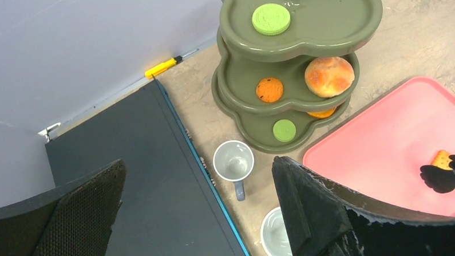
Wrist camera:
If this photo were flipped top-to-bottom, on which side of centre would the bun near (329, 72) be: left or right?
Right

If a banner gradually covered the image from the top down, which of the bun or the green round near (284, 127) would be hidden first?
The bun

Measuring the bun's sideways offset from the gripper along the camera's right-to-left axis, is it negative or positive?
Negative

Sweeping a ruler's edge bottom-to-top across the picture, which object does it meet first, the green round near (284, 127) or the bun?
The green round

